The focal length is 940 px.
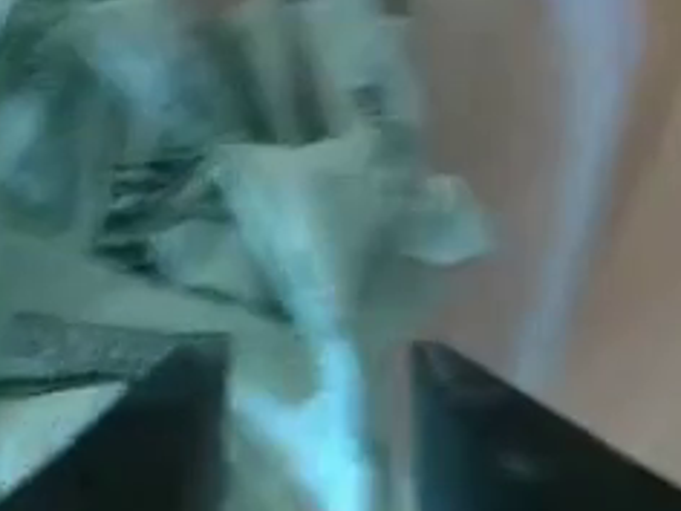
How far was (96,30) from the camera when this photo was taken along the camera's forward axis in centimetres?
12.5

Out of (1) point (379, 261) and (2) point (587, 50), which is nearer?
(1) point (379, 261)

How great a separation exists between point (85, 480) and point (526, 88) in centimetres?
12.2

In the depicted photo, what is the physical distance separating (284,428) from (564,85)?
0.082m

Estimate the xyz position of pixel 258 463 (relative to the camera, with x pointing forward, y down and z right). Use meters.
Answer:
(0.141, 0.031, -0.013)

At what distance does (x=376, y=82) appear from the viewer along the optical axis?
0.138 meters

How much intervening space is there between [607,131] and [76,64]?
0.322ft

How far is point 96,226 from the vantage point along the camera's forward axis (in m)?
0.133

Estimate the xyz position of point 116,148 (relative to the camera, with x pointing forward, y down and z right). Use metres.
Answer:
(0.130, -0.015, -0.032)

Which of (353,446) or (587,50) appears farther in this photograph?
(587,50)

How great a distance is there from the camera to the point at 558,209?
177 millimetres

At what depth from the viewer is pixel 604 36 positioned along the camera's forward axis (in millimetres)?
171

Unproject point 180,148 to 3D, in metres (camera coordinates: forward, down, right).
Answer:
(0.130, -0.015, -0.023)

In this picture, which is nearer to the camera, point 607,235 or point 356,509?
point 356,509

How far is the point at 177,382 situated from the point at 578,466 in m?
0.039

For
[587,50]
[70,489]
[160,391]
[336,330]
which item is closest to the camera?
[70,489]

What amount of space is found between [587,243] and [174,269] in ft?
0.272

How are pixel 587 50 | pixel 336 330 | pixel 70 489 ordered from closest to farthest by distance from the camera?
pixel 70 489 → pixel 336 330 → pixel 587 50

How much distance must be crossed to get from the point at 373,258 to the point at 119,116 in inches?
1.61

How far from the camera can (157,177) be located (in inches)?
5.19

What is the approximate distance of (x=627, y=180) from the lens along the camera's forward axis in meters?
0.179

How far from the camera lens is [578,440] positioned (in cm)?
8.3

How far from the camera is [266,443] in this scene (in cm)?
13.8
